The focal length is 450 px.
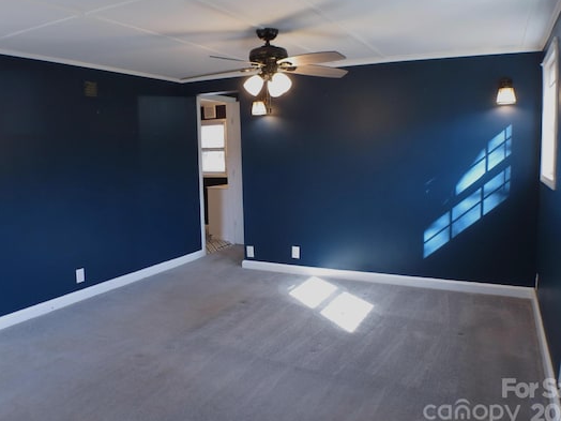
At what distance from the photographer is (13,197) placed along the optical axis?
372 centimetres

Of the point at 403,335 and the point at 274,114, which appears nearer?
the point at 403,335

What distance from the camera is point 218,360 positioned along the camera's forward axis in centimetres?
304

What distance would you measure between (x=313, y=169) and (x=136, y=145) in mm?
1948

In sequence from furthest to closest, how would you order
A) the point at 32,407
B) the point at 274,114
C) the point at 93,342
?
the point at 274,114
the point at 93,342
the point at 32,407

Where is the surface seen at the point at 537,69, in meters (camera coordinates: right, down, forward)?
(2.23, -1.23, 4.00)

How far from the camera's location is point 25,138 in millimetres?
3802

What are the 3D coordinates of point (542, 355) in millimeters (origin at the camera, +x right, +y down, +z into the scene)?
(1723, 952, 3021)

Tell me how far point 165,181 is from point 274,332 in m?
2.61

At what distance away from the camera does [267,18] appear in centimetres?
295

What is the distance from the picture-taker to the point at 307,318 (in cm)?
377

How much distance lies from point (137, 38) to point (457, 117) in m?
2.92

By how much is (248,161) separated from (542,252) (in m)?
3.10

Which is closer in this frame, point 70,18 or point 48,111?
point 70,18

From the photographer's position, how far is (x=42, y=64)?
3916mm

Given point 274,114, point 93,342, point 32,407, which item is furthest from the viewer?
point 274,114

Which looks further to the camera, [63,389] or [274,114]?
[274,114]

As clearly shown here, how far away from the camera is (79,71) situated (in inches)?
167

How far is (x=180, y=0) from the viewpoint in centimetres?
257

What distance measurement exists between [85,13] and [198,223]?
11.3ft

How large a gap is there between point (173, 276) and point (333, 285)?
179cm

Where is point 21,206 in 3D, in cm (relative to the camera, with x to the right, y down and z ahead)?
(-219, -4, 379)

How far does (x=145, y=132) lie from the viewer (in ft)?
16.5
